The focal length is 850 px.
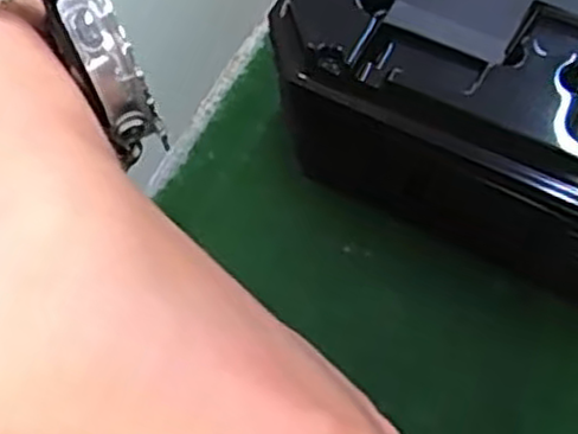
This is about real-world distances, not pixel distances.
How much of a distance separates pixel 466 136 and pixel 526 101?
1.8 cm

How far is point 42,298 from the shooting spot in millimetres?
116

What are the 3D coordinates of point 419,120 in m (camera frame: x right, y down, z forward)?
(0.036, -0.027, 0.232)

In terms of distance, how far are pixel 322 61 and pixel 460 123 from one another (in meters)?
0.043

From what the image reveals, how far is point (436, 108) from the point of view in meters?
0.227

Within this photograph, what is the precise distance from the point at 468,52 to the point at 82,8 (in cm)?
11.6

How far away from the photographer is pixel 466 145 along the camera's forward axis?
0.229 m

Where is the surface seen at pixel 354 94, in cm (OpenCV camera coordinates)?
(1.9, -3.5, 23.7)

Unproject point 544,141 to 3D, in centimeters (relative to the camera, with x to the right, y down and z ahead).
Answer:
(6.6, -2.0, 21.9)

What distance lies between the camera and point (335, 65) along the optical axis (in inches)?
9.34

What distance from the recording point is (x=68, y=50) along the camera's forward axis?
6.90 inches

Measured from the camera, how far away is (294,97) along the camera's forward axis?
0.251 metres

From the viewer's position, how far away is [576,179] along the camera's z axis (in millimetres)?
218

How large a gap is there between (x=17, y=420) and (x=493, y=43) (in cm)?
17.7

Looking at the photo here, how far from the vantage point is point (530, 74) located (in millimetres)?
224

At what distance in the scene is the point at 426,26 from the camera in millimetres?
245
